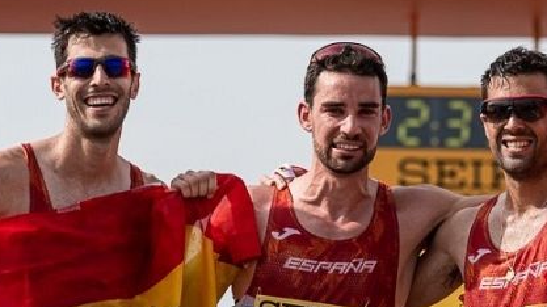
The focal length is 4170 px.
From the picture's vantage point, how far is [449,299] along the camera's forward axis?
16.7 m

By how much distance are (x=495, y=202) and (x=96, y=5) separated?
22.9 feet

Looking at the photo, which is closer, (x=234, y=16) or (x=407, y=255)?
(x=407, y=255)

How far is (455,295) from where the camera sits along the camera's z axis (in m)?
16.7

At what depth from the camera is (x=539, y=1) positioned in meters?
21.6

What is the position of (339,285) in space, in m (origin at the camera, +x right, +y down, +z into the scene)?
(0.24, 0.48, 15.15)

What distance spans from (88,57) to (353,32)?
8.25 meters

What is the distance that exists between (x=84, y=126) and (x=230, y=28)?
8.10 m

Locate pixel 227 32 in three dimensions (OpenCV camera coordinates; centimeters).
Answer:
(-26, -68, 2322)

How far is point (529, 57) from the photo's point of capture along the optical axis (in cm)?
1470

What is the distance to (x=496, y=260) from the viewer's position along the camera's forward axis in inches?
575

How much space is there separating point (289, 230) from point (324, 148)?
0.37 metres

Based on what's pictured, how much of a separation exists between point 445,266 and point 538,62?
3.58ft

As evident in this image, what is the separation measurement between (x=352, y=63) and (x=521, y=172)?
1.08m

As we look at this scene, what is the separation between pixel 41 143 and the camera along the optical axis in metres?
15.4

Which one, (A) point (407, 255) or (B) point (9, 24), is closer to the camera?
(A) point (407, 255)

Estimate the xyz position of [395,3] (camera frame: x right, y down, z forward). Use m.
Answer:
(0.64, -0.79, 21.88)

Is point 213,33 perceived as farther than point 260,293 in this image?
Yes

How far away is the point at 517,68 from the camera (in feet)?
47.9

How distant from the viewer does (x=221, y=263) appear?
1551 cm

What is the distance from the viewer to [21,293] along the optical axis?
49.8 feet
